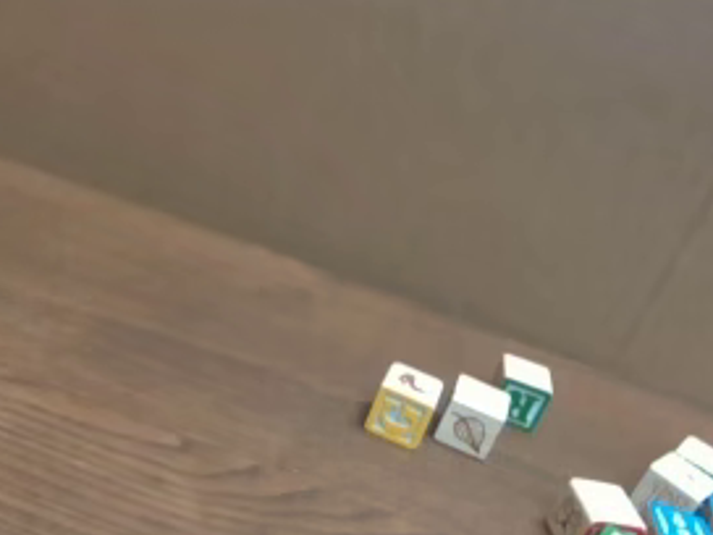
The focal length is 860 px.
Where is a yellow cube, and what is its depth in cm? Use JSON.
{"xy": [407, 399], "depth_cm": 44.8}
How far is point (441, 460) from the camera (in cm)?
46.0
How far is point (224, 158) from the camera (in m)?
0.641
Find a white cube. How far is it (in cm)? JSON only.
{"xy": [473, 418], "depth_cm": 45.9}
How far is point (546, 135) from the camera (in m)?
0.571
